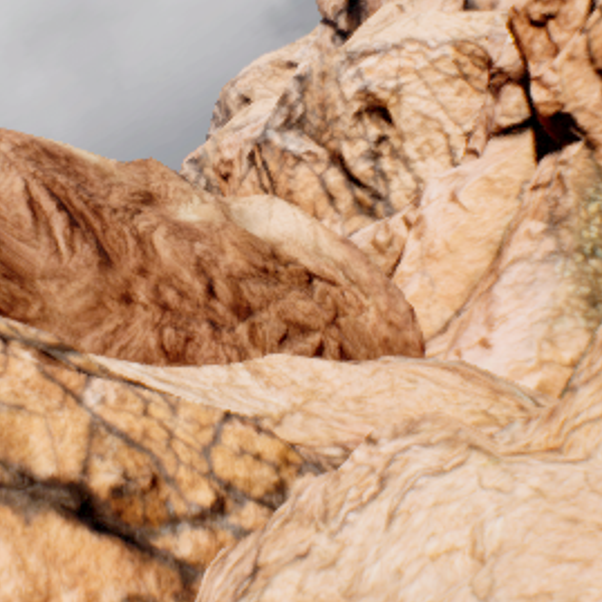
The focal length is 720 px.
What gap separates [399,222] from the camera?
94.6 feet

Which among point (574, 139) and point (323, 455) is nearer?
point (323, 455)

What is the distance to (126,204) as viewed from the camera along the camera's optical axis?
17.5 meters

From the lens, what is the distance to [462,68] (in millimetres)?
38298

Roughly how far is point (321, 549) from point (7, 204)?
1015 centimetres

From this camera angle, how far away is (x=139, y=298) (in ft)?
48.4

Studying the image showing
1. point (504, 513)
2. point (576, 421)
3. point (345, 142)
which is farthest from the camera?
point (345, 142)

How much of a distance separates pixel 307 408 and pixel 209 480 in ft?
18.2

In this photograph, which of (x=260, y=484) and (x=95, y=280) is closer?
(x=260, y=484)

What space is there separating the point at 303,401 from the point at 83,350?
4.46m

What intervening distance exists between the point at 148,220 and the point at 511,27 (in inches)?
687

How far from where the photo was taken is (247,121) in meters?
56.6

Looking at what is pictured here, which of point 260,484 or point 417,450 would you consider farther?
point 260,484

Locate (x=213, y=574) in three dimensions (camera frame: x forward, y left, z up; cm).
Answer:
(817, 98, -274)

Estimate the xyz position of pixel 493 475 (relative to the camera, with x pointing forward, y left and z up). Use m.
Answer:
(6.19, -1.43, -1.26)

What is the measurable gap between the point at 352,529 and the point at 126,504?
2957 mm

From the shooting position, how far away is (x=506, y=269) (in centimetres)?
2303

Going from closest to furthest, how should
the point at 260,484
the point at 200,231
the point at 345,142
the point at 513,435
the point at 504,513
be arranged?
1. the point at 504,513
2. the point at 513,435
3. the point at 260,484
4. the point at 200,231
5. the point at 345,142

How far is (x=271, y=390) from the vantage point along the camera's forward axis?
603 inches

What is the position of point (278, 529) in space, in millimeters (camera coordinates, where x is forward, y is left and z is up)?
(7830, 290, -2184)

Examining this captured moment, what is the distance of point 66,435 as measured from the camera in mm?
8620

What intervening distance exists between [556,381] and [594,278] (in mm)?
3857

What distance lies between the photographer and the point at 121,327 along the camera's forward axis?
14.1m
